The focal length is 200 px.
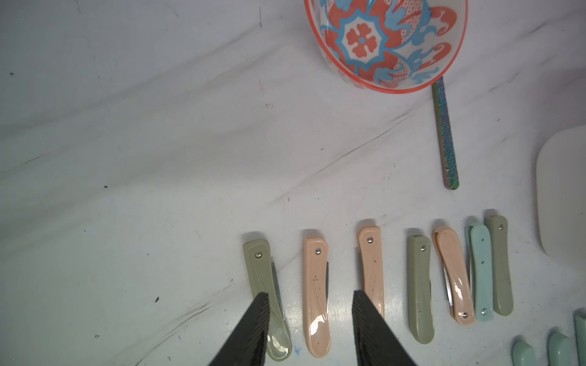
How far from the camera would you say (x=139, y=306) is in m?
0.16

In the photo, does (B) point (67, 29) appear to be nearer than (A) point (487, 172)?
Yes

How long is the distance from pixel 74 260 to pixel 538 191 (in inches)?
17.29

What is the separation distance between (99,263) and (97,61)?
0.472ft

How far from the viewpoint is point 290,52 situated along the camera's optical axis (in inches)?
7.08

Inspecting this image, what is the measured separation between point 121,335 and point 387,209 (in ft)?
0.81

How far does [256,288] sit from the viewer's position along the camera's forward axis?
0.558 feet

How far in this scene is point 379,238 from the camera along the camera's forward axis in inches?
7.45

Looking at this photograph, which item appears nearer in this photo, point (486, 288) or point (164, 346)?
point (164, 346)

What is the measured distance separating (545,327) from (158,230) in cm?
42.7

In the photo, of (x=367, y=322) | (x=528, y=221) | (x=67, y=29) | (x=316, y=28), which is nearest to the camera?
(x=367, y=322)

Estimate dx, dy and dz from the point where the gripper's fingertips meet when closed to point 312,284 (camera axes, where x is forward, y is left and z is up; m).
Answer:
(0.083, -0.008, -0.031)

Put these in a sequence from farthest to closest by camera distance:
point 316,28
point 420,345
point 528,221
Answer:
point 528,221 → point 420,345 → point 316,28

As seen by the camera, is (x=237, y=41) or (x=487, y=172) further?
(x=487, y=172)

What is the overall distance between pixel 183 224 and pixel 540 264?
38.1cm

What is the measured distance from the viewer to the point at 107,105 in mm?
156

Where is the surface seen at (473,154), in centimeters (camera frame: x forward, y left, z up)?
(21.6, -17.9, 2.9)

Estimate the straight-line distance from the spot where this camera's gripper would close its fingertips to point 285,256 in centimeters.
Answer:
9.0

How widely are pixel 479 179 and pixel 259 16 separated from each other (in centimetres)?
26.2

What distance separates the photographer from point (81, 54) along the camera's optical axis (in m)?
0.15

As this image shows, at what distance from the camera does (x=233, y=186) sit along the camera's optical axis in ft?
0.57

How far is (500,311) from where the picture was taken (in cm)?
21.5

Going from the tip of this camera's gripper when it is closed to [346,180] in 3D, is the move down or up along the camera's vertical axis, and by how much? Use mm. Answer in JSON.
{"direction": "up", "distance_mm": 53}

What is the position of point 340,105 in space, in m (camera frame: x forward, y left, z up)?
(0.189, -0.034, 0.068)

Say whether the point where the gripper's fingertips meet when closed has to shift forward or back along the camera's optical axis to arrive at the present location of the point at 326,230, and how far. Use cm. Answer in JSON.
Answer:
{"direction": "forward", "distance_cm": 9.4}

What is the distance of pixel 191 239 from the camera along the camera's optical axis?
0.555 feet

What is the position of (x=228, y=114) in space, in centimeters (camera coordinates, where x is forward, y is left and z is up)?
(17.2, 6.3, 5.5)
